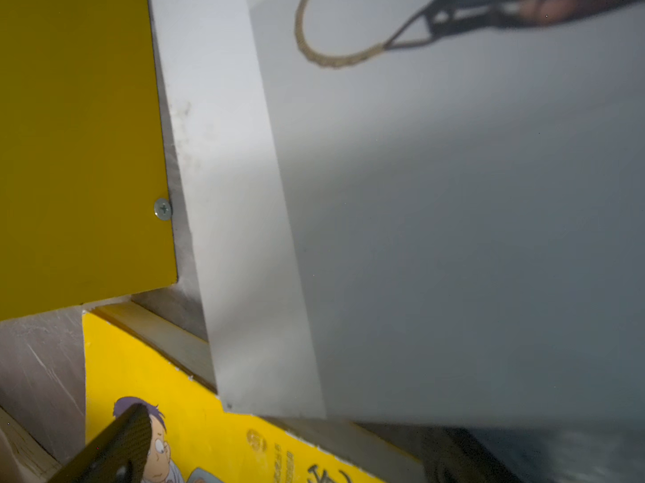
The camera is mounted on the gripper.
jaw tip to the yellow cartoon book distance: 2 in
